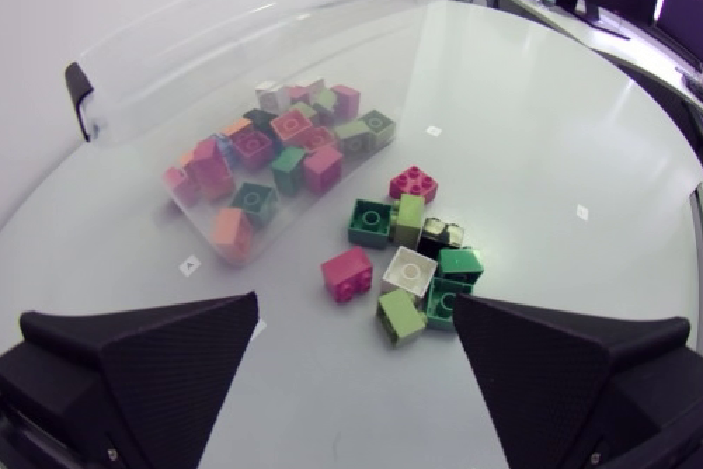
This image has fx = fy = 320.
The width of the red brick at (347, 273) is 3.5 centimetres.
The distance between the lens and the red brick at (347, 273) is 21.4 centimetres.
